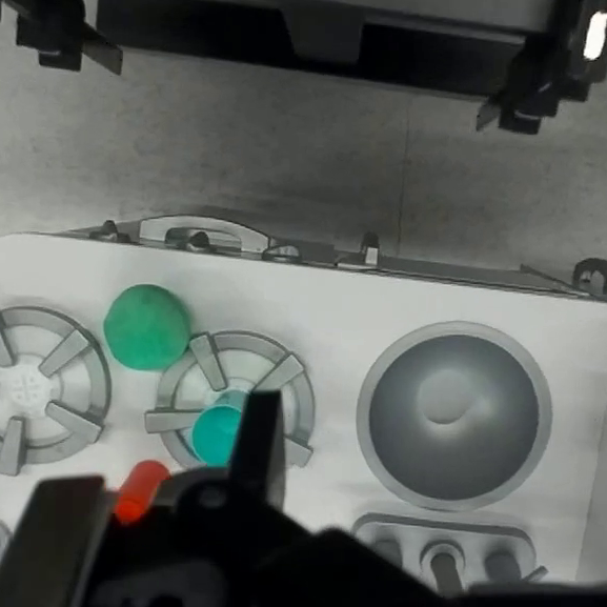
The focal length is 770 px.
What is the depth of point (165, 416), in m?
0.63
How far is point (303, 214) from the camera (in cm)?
103.8
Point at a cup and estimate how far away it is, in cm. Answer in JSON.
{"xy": [216, 436], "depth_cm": 58.1}
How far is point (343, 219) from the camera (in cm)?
104.0
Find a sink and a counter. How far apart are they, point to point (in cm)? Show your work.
Sink: pixel (451, 446), depth ≈ 66.7 cm
Counter: pixel (339, 347), depth ≈ 64.1 cm
Offset across the image ≈ 12.9 cm
Depth offset = 66.7 − 64.1 = 2.6 cm
Straight-line distance = √(offset across the image² + depth offset²) = √(12.9² + 2.6²) = 13.2 cm
